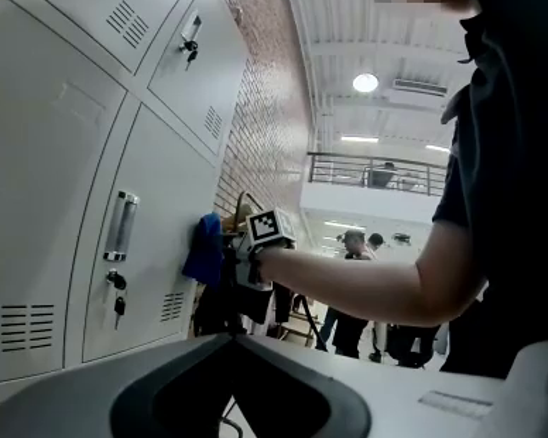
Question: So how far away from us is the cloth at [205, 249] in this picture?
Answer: 46.8 cm

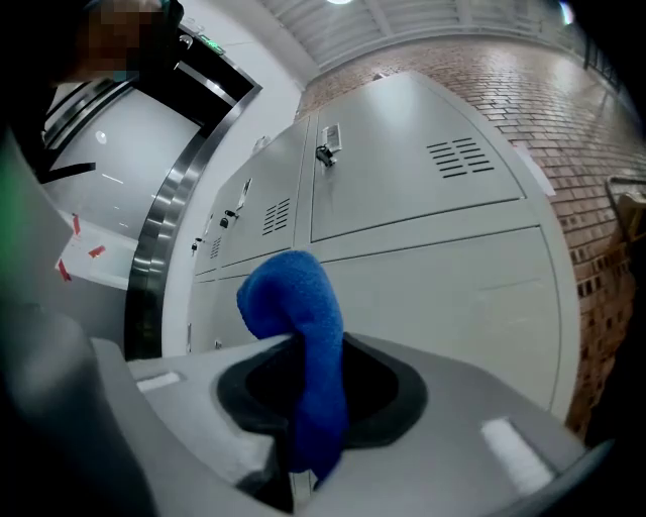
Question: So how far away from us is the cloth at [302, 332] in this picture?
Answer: 9.4 cm

